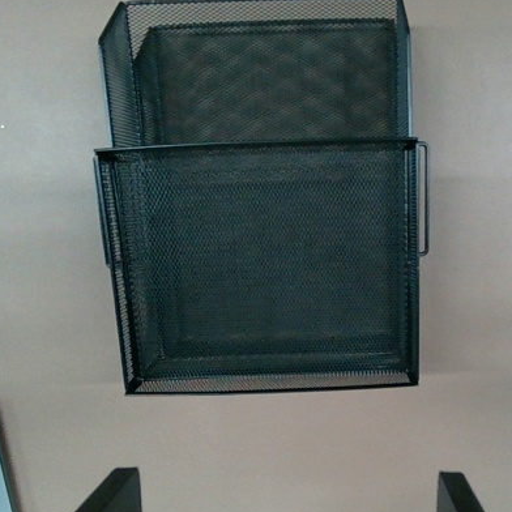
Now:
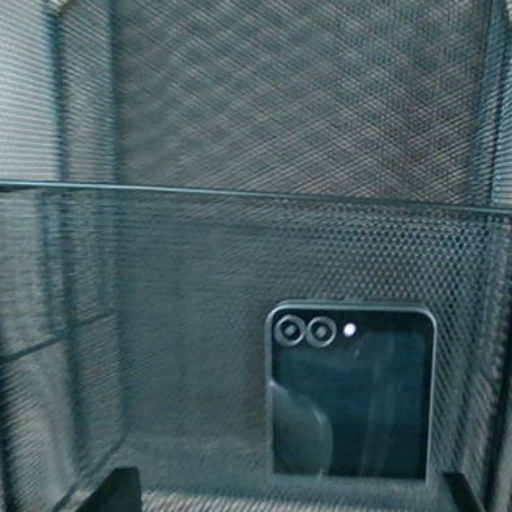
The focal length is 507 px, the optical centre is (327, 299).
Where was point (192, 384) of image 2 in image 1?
[225, 293]
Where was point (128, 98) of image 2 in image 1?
[170, 109]
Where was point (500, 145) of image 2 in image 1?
[401, 116]
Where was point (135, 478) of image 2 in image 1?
on the gripper
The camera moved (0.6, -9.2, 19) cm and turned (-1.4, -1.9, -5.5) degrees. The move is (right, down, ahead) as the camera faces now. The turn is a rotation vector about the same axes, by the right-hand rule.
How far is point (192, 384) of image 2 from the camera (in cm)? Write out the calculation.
In image 1: (225, 293)
Lens distortion: small
Without the rotation = (225, 293) rotated by (1.4, 1.9, 5.5) degrees = (244, 272)
Shift in y = 272 − 384 = -112 px
Pixels from centre = 272 − 299 = -27 px
Depth = (focal length × move down − pixels from centre × move ahead) ÷ shift = (507 × (-9.2) − (-27) × 19) ÷ (-112) = (-4664.4 − (-513)) ÷ (-112) = -4151.4 ÷ (-112) = 37.1 cm
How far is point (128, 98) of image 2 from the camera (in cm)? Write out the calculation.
In image 1: (170, 109)
Lens distortion: small
Without the rotation = (170, 109) rotated by (1.4, 1.9, 5.5) degrees = (206, 83)
Shift in x = 206 − 128 = 78 px
Pixels from centre = 206 − 327 = -121 px
Depth = (focal length × move right − pixels from centre × move ahead) ÷ shift = (507 × 0.6 − (-121) × 19) ÷ 78 = (304.2 − (-2299)) ÷ 78 = 2603.2 ÷ 78 = 33.4 cm
